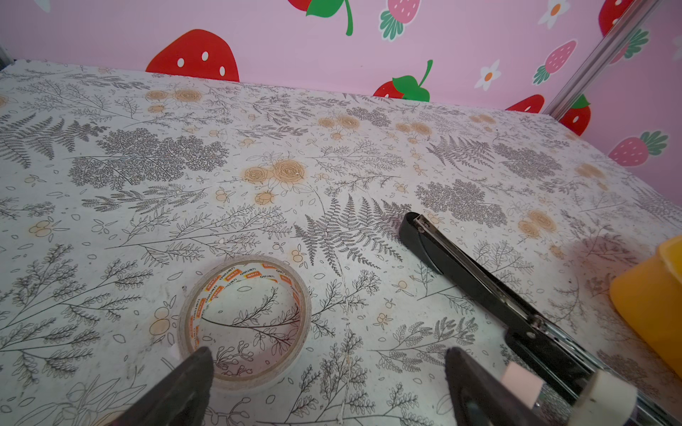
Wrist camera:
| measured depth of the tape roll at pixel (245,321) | 19.0 cm. |
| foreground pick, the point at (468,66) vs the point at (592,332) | The point at (592,332). |
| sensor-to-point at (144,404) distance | 7.0 cm. |
